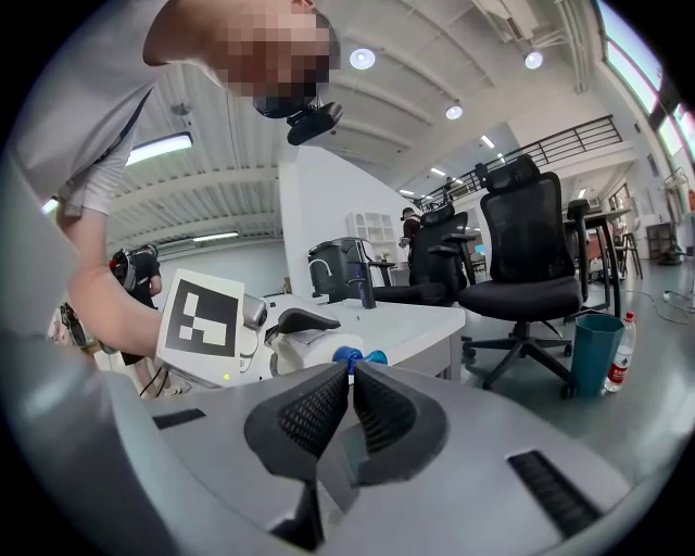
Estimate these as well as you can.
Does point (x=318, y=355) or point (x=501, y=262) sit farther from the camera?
point (x=501, y=262)
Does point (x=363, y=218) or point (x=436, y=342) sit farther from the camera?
point (x=363, y=218)
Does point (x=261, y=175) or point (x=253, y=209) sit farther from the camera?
point (x=253, y=209)
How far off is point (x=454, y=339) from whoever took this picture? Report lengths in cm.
~34.0 cm
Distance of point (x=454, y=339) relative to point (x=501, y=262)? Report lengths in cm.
~82.7 cm
